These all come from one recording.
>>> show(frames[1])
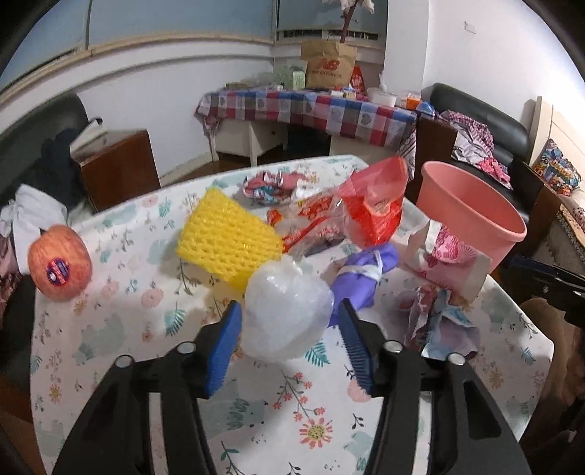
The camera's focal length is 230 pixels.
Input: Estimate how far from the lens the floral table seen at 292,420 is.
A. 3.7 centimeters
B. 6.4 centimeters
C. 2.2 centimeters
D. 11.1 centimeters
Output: D
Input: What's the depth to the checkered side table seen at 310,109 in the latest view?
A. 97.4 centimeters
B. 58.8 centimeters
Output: A
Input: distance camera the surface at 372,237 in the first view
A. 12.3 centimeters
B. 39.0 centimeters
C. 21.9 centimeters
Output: C
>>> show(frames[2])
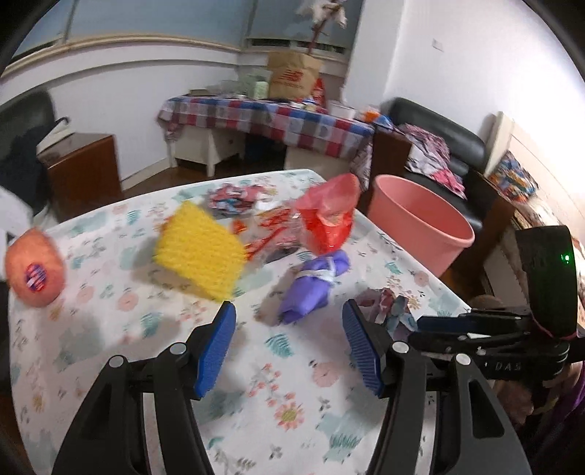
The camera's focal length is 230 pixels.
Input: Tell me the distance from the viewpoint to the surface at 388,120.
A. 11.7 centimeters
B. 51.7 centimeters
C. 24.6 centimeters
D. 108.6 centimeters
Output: D
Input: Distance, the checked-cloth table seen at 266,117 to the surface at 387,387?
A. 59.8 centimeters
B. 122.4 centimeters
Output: B
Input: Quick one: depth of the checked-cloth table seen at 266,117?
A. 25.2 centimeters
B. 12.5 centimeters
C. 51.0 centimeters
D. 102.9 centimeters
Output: D
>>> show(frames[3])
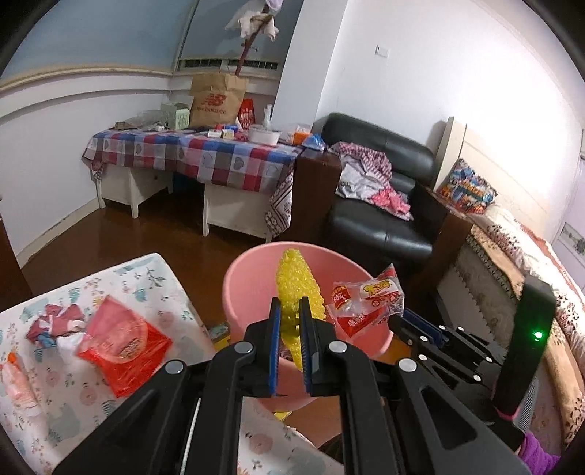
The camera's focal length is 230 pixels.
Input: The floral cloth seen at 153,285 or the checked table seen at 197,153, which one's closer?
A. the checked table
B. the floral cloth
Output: B
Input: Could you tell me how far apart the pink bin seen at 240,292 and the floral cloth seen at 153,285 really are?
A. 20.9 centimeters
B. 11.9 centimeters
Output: B
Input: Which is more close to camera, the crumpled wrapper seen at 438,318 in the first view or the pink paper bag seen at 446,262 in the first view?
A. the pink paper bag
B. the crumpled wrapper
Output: B
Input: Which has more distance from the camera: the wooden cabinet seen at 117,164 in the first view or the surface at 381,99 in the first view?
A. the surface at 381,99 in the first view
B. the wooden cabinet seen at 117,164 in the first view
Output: A
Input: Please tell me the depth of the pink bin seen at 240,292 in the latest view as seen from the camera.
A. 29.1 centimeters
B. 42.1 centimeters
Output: A
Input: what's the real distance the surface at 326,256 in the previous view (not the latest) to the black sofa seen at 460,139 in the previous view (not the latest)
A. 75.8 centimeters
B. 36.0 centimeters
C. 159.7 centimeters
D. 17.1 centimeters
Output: C
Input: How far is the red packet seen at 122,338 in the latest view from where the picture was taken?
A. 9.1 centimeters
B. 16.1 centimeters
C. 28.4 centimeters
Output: B
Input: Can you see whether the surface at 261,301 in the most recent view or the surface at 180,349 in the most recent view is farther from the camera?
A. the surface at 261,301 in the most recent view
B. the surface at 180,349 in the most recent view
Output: A
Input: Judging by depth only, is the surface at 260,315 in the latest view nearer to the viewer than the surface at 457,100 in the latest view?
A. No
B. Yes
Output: B
